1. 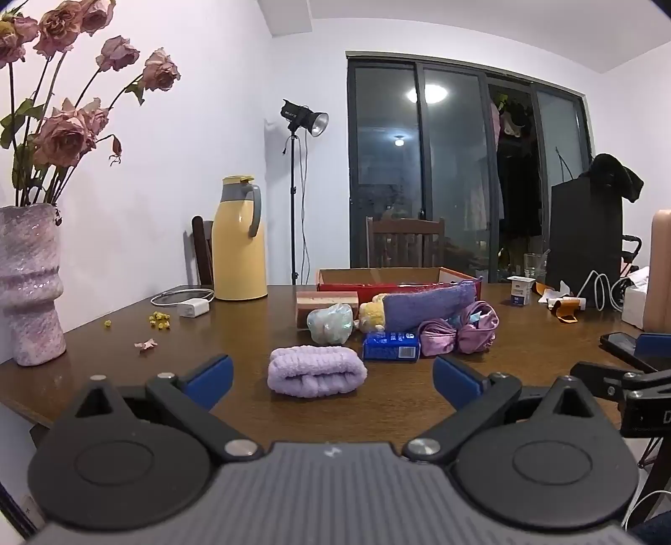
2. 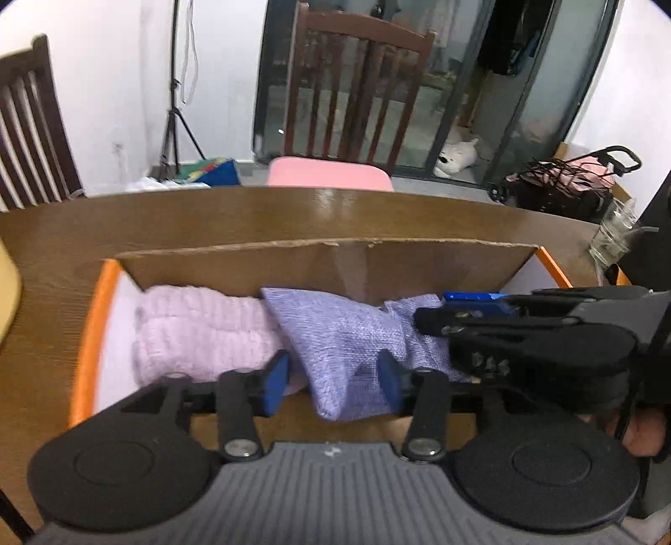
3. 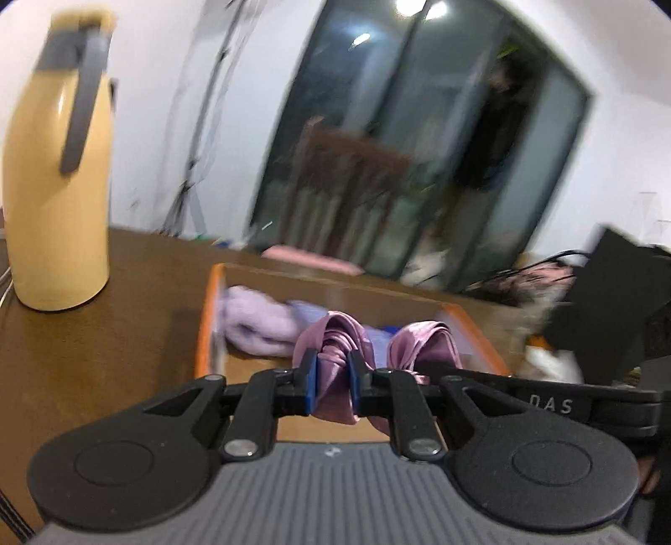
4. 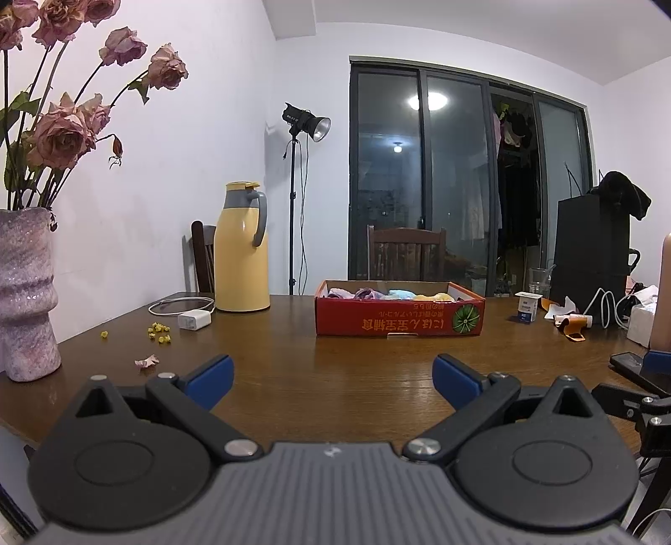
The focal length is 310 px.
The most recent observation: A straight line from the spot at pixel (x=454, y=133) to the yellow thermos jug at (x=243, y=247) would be 220 cm long.
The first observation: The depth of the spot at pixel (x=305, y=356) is 32 cm.
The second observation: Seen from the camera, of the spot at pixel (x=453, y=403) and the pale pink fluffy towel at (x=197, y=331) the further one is the pale pink fluffy towel at (x=197, y=331).
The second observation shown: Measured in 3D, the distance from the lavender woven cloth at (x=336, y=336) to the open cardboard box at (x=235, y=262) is 7 cm.
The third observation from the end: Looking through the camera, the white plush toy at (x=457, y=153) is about 213 cm away.
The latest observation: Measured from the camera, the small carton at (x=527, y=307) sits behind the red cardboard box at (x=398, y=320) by 8 cm.
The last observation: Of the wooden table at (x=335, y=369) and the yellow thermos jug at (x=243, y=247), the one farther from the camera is the yellow thermos jug.
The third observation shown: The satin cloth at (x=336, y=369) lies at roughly 14 cm from the camera.
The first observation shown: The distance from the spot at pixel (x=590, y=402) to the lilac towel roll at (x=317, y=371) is 27 cm.
